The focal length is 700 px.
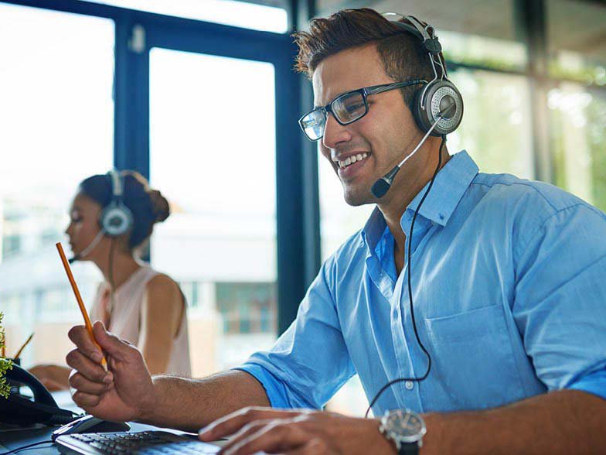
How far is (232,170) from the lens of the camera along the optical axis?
3413mm

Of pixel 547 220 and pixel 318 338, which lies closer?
pixel 547 220

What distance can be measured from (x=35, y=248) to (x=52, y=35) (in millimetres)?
931

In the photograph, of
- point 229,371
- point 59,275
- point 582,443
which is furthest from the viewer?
point 59,275

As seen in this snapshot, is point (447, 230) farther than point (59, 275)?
No

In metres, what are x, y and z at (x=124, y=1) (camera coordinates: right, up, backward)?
(-0.80, 1.01, -3.13)

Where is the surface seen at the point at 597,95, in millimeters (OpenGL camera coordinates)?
(1689, 755, -4021)

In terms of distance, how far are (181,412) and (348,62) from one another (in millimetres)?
783

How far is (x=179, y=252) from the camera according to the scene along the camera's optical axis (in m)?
3.34

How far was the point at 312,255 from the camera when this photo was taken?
3426 millimetres

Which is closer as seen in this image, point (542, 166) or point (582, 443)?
point (582, 443)

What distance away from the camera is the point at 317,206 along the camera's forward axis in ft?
11.3

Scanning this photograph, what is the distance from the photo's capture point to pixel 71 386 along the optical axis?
3.87 ft

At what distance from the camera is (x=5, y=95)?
2.94 meters

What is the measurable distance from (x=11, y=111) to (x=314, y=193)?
141 cm

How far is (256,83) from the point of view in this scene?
347 centimetres

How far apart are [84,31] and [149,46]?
287 millimetres

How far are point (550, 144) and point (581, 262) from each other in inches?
124

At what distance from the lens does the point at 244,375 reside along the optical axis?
1390 millimetres

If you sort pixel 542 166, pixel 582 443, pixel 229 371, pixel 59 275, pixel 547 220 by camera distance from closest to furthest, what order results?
1. pixel 582 443
2. pixel 547 220
3. pixel 229 371
4. pixel 59 275
5. pixel 542 166

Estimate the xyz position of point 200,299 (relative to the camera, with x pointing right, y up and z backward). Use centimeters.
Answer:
(-51, -36, -352)

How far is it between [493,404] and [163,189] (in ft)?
7.55

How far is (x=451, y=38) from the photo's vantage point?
391 centimetres
